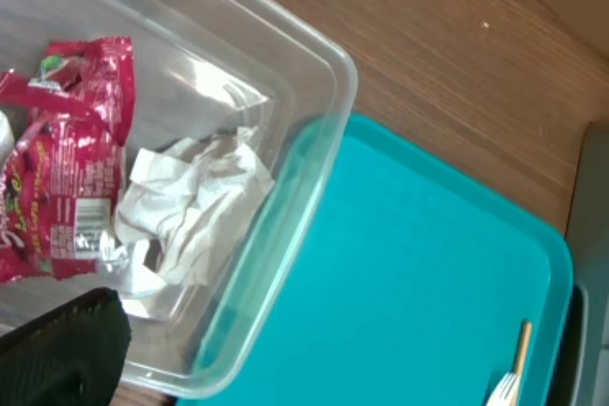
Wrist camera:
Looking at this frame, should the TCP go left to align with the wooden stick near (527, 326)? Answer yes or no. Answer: No
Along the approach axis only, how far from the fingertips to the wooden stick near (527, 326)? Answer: I'd say 27.5 cm.
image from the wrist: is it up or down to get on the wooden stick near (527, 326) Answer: Down, in its own frame.
